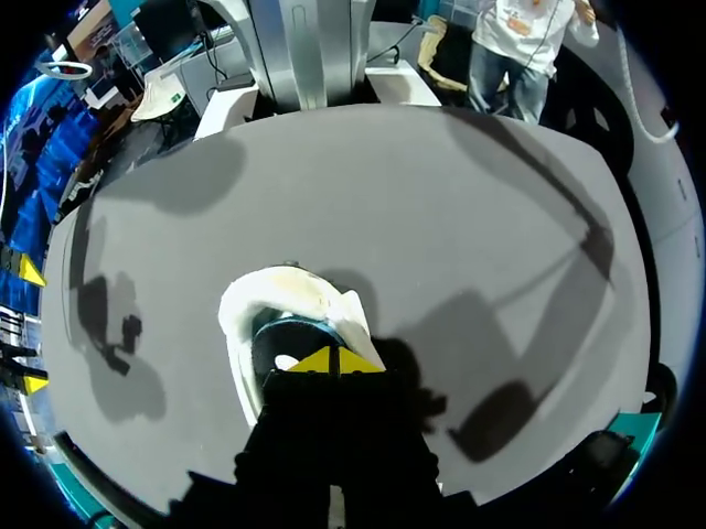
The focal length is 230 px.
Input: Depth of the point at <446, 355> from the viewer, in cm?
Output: 18.4
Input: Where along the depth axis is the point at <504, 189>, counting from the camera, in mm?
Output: 235
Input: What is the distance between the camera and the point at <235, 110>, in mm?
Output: 599
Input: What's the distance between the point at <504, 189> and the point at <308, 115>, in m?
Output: 0.279
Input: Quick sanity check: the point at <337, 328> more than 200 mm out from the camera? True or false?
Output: false
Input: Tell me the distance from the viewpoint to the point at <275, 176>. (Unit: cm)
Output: 24.2
